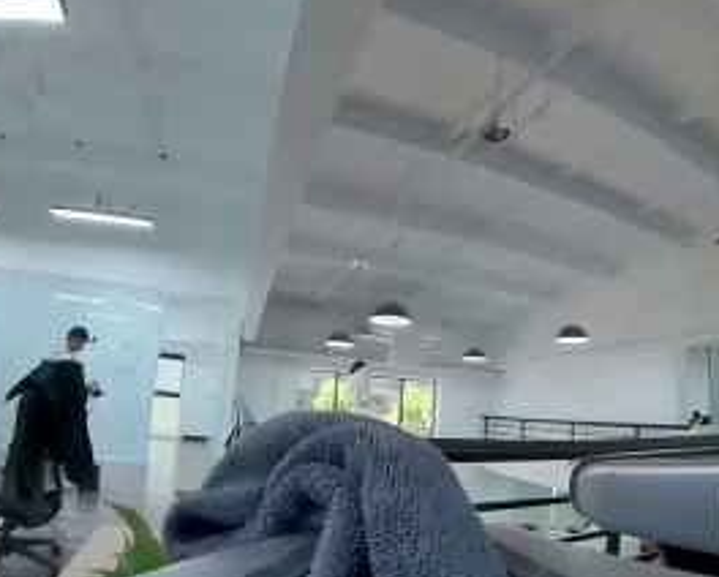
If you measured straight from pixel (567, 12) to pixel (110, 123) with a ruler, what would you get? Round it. 4.2 m
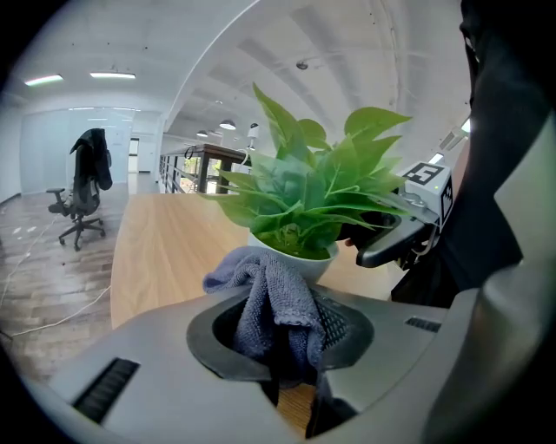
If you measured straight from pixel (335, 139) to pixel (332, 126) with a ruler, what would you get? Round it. 0.9 m
